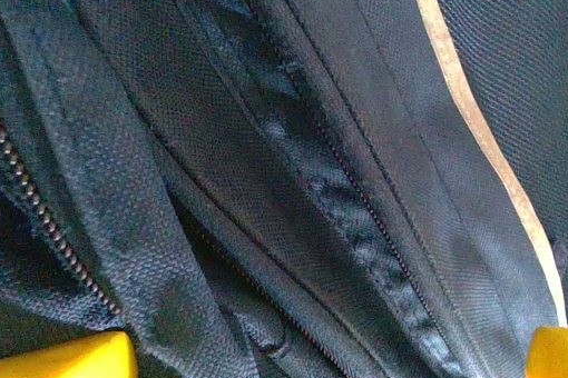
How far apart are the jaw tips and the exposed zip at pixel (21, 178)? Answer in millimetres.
About 67 millimeters.
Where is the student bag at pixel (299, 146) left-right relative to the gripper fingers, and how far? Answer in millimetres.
7 millimeters to the left.
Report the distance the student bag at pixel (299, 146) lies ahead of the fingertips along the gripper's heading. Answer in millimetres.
About 29 millimeters.
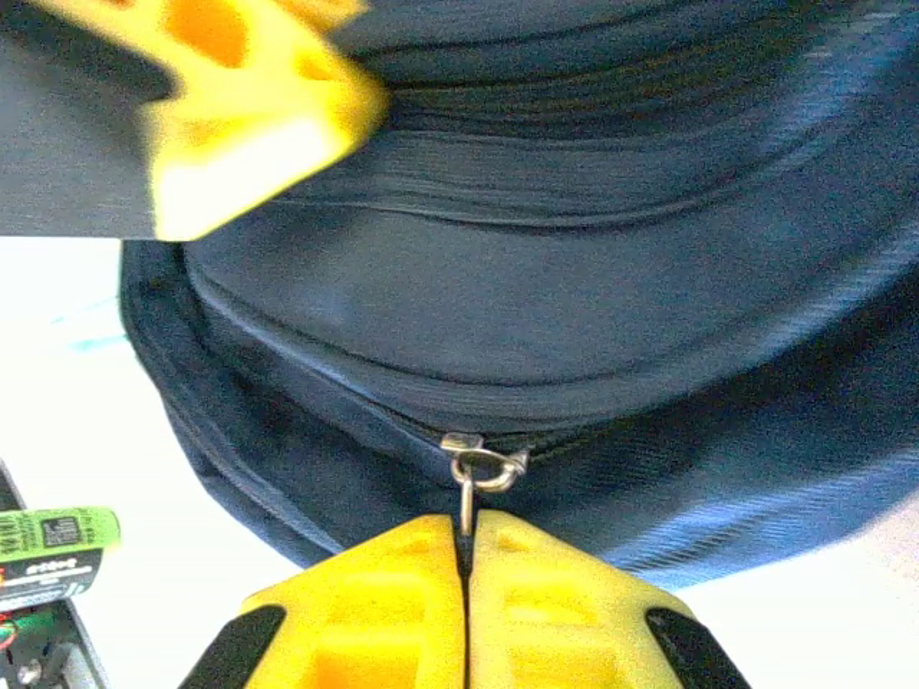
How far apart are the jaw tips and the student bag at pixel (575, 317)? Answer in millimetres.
About 42 millimeters.
